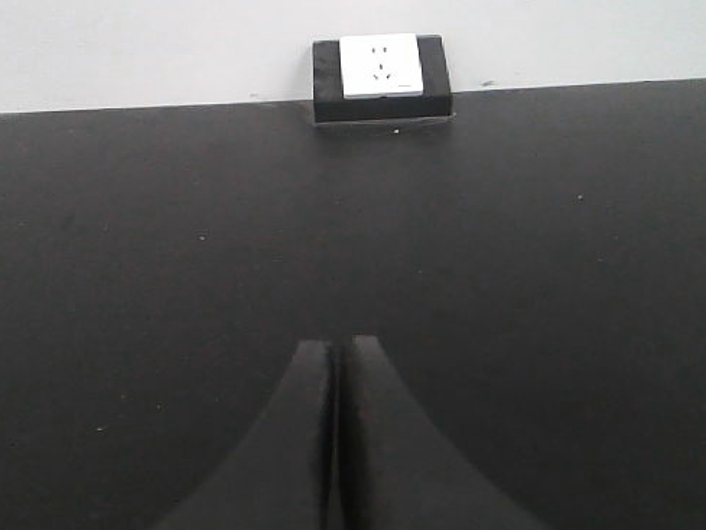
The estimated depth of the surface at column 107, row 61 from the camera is 79 centimetres.
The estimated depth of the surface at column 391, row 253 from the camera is 49 centimetres.
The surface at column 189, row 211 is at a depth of 55 centimetres.
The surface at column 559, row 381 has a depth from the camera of 37 centimetres.
